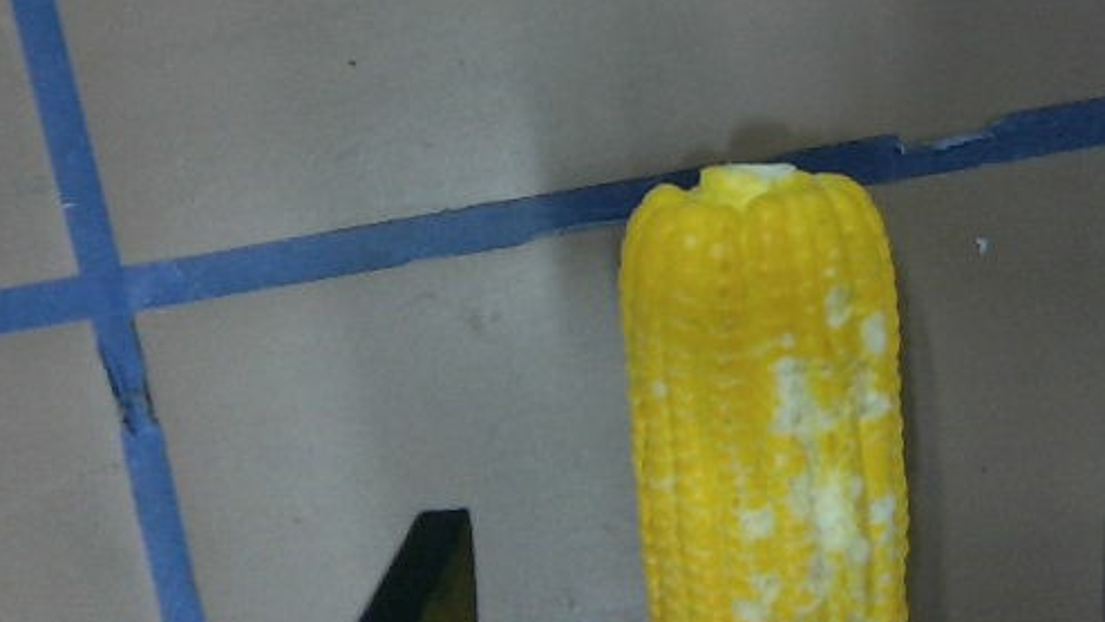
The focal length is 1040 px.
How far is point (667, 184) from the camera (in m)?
0.198
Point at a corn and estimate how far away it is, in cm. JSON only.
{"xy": [757, 276], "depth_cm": 17.6}
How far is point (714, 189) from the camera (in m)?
0.189
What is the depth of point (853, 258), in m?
0.181
